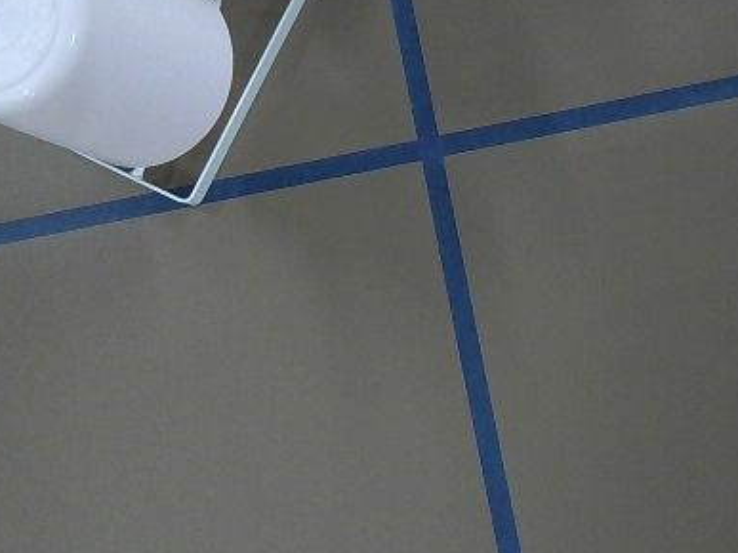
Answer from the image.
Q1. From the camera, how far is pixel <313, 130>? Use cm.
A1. 41.3 cm

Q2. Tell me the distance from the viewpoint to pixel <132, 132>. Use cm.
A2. 30.1 cm

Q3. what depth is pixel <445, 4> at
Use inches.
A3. 15.9 in

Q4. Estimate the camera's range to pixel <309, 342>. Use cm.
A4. 41.2 cm

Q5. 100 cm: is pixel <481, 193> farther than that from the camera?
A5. No

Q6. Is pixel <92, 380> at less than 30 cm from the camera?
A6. No

